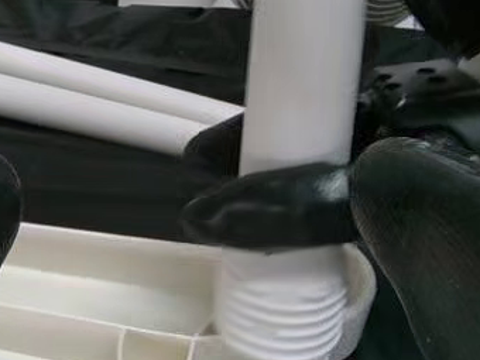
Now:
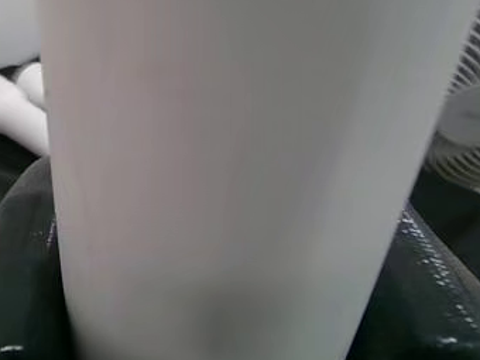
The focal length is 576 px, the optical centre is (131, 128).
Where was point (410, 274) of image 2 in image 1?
on the gripper
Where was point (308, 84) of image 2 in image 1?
out of view
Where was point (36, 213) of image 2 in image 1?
on the gripper
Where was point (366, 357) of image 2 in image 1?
on the gripper
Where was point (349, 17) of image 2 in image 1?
out of view
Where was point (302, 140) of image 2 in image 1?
out of view
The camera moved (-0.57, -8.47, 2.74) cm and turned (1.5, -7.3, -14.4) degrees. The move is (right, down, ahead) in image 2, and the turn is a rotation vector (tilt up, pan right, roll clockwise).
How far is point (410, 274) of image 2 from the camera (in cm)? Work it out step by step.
Match in image 1: it moves with the camera, so can't triangulate
Depth ≈ 6.2 cm
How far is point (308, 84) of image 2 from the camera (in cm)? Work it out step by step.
Match in image 1: out of view, so can't triangulate
Depth ≈ 5.1 cm
